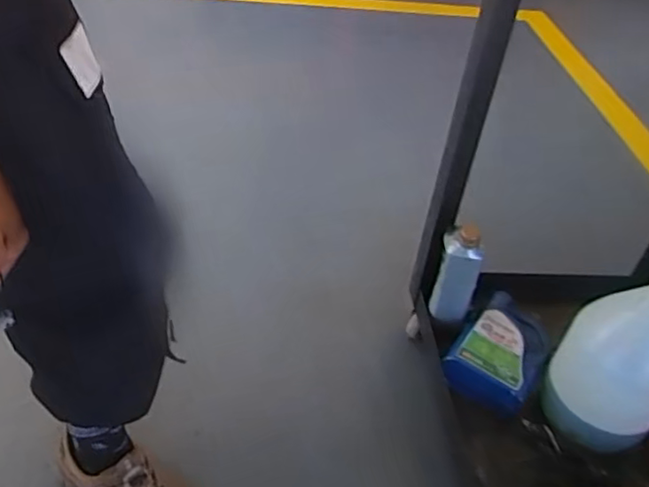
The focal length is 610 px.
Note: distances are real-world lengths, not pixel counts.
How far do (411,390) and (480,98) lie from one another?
0.486m

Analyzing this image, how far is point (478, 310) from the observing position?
3.501 ft

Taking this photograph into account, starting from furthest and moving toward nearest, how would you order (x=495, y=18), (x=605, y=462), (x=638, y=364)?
1. (x=605, y=462)
2. (x=638, y=364)
3. (x=495, y=18)

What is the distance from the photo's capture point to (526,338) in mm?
1040

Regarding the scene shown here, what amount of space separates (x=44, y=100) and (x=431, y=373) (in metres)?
0.810

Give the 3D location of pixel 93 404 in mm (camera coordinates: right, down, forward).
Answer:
(-225, 157, 590)

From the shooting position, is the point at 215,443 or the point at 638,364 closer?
the point at 638,364

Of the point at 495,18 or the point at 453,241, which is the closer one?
the point at 495,18

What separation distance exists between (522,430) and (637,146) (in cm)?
110.1

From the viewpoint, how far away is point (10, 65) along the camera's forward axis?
1.264 feet

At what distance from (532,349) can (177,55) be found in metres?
2.097

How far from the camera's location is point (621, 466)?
0.950 meters

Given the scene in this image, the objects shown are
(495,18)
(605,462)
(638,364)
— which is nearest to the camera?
(495,18)

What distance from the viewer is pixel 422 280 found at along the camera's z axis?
3.476 ft

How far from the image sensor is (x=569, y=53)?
2159 mm

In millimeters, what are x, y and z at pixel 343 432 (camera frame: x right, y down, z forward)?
(31, 307, 1002)

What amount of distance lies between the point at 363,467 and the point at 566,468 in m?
0.301

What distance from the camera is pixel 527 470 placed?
93.7 centimetres

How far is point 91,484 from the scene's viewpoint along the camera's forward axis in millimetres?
782

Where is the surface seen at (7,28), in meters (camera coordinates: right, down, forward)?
(-0.201, -0.136, 0.378)

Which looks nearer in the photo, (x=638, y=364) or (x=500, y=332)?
(x=638, y=364)

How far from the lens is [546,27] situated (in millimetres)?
2286
